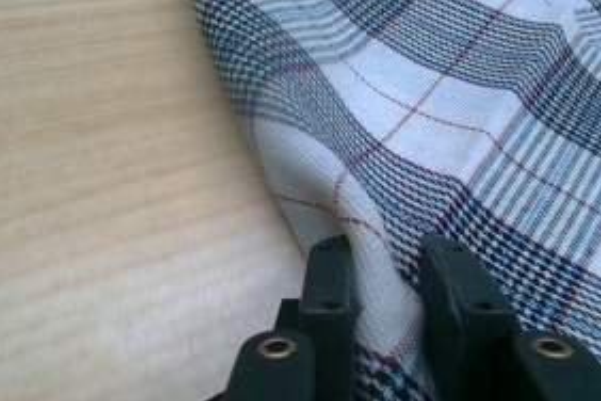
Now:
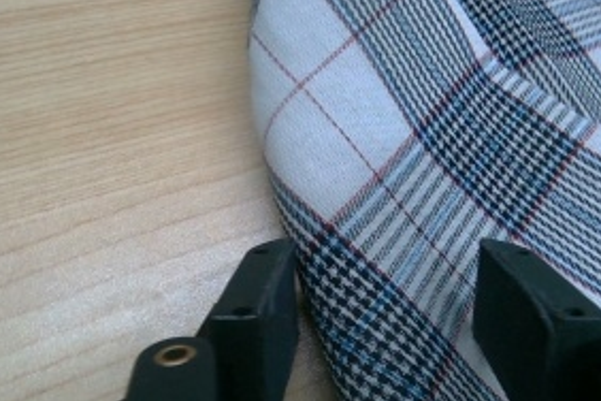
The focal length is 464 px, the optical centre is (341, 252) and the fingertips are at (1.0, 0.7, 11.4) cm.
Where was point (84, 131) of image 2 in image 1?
[49, 127]
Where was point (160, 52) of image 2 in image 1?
[128, 59]
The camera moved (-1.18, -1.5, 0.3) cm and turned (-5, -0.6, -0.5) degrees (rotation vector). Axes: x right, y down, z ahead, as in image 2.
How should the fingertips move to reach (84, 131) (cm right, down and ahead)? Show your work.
Same point in image 1: (49, 127)
Lens distortion: small
Without the rotation = (49, 127) rotated by (5, 0.6, 0.5) degrees = (49, 81)
Disparity in y = 81 − 131 = -50 px
Pixels from centre = 81 − 252 = -171 px
Depth = (focal length × move down − pixels from centre × move ahead) ÷ disparity = (464 × (-1.5) − (-171) × 0.3) ÷ (-50) = (-696 − (-51.3)) ÷ (-50) = -644.7 ÷ (-50) = 12.9 cm
Right of the camera = (x − centre x) × depth ÷ focal length = (84 − 341) × 12.9 ÷ 464 = -7.1 cm
Down from the camera = (y − centre y) × depth ÷ focal length = (131 − 252) × 12.9 ÷ 464 = -3.4 cm
From the fingertips = (right, down, depth) − fingertips = (-7.1, -3.4, 12.9) − (1.0, 0.7, 11.4) = (-8.1, -4.1, 1.5) cm
Between the fingers? no
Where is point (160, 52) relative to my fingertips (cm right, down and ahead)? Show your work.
Same point in image 1: (128, 59)
Lens distortion: small
Without the rotation = (128, 59) rotated by (5, 0.6, 0.5) degrees = (127, 9)
Disparity in y = 9 − 52 = -43 px
Pixels from centre = 9 − 252 = -243 px
Depth = (focal length × move down − pixels from centre × move ahead) ÷ disparity = (464 × (-1.5) − (-243) × 0.3) ÷ (-43) = (-696 − (-72.9)) ÷ (-43) = -623.1 ÷ (-43) = 14.5 cm
Right of the camera = (x − centre x) × depth ÷ focal length = (160 − 341) × 14.5 ÷ 464 = -5.7 cm
Down from the camera = (y − centre y) × depth ÷ focal length = (52 − 252) × 14.5 ÷ 464 = -6.2 cm
From the fingertips = (right, down, depth) − fingertips = (-5.7, -6.2, 14.5) − (1.0, 0.7, 11.4) = (-6.7, -6.9, 3.1) cm
Between the fingers? no
